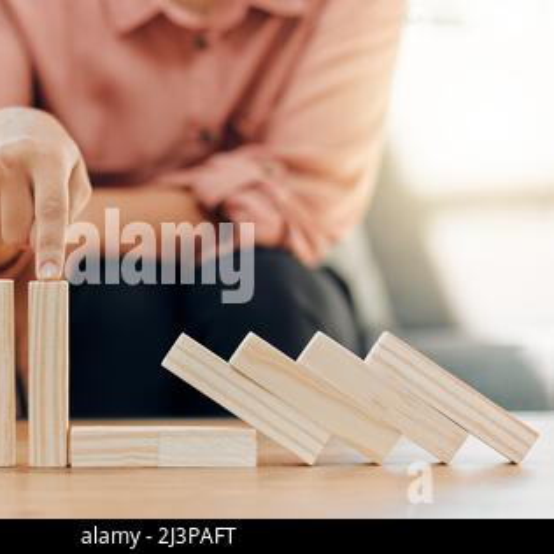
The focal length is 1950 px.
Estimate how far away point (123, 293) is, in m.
1.154
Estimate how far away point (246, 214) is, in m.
1.196
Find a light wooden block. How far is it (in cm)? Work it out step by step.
Location: (162, 447)
Edge pixels: (71, 446), (256, 447)
Size in the image = √((256 - 71)² + (447 - 446)²) = 185 px
Actual size ≈ 7.5 cm
Distance from the camera = focal length · actual size / size in the image = 1950 · 7.5 / 185 = 79.1 cm
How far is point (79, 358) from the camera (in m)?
1.156
